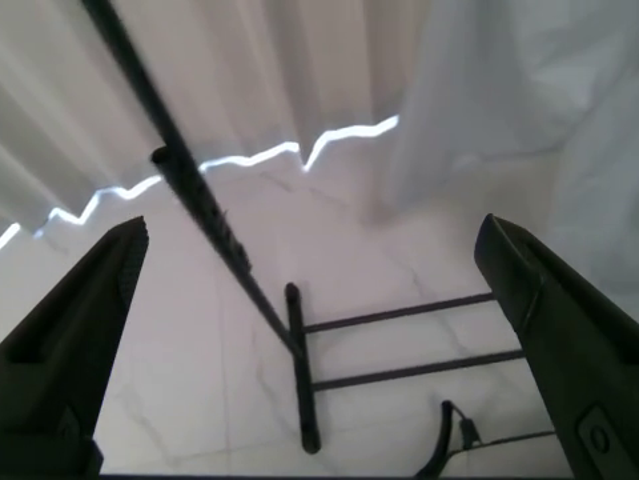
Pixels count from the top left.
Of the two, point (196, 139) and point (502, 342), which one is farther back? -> Point (196, 139)
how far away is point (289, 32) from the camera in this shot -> 108.2 cm
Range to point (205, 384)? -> 104.5 cm
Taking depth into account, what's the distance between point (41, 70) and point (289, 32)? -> 61.5 cm
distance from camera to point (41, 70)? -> 99.2 cm
